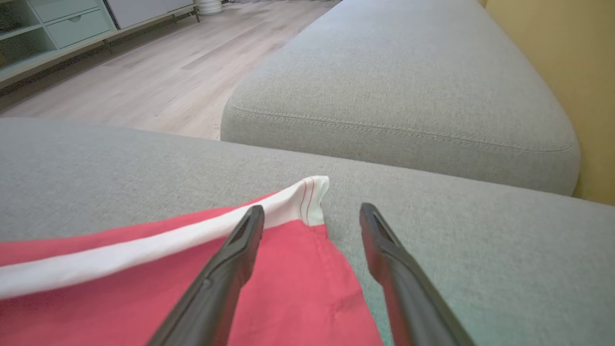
closer one (the garment at (298, 291), point (116, 13)) - the garment at (298, 291)
measured distance point (243, 135) to the garment at (298, 291) - 0.33 m
point (431, 36) camera depth - 0.52 m
point (91, 174) → point (116, 13) length - 2.30 m
